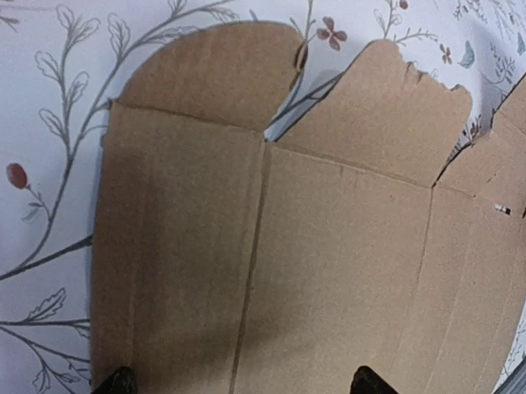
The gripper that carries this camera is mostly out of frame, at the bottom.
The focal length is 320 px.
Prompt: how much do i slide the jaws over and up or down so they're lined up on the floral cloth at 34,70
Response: Move 2.4 in to the left and 3.8 in up to align with the floral cloth.

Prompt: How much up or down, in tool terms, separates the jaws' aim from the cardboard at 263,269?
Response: A correction of 1.1 in up.

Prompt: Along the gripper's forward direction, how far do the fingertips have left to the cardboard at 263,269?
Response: About 1.1 in, forward only.

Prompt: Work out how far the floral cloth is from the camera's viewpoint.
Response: Depth: 2.9 in.

